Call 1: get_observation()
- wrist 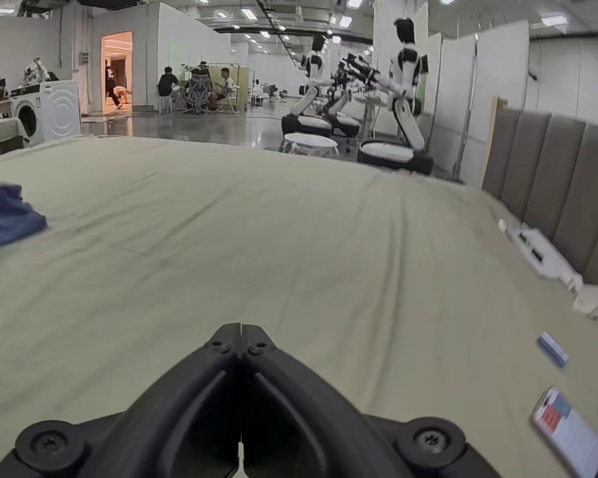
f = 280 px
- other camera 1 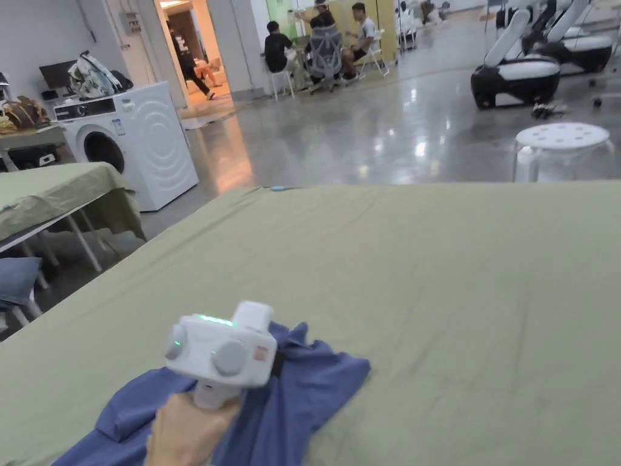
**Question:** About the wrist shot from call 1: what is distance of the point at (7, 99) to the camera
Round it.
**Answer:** approximately 1.46 m

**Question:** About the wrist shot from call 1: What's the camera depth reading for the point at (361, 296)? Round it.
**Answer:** approximately 0.36 m

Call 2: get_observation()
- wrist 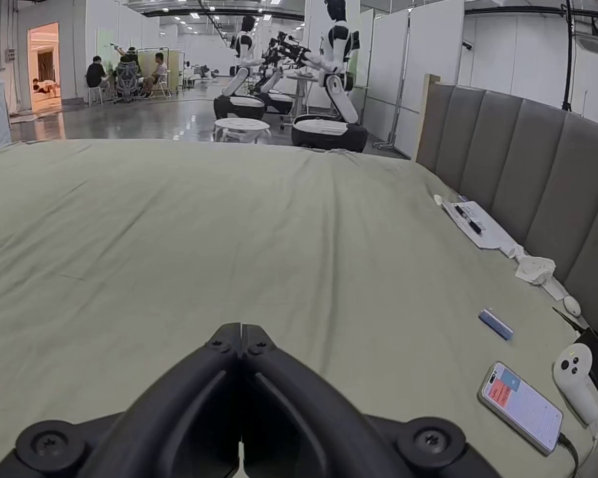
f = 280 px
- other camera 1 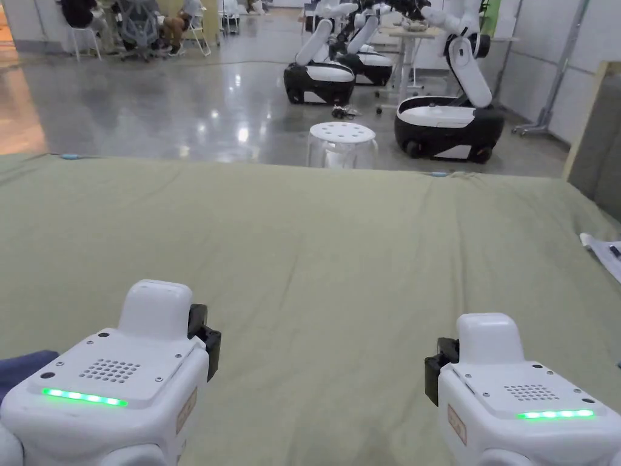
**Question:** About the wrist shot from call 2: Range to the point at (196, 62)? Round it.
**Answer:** approximately 5.62 m

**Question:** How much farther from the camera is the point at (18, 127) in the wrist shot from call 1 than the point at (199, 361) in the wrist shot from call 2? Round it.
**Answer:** 1.08 m

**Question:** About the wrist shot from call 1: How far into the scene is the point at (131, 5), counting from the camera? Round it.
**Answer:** approximately 4.50 m

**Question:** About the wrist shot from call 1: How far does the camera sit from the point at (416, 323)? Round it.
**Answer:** approximately 0.33 m

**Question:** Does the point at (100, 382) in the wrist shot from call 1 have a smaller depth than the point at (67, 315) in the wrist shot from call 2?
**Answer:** yes

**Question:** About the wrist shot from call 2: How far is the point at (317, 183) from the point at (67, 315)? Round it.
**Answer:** approximately 0.62 m

